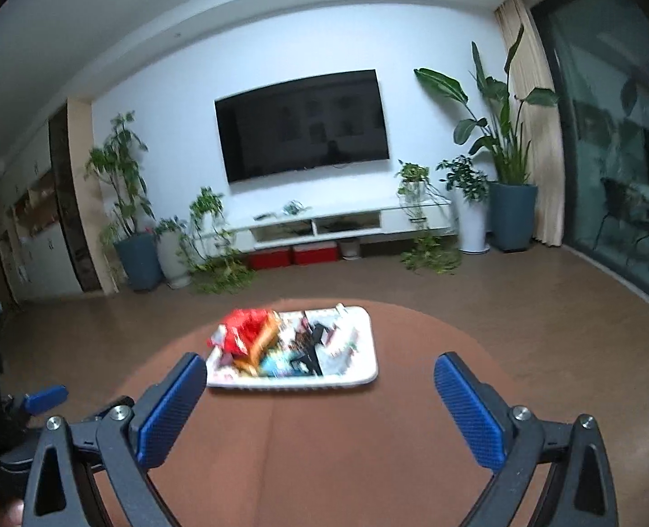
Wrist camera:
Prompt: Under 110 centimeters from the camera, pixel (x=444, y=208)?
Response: No.

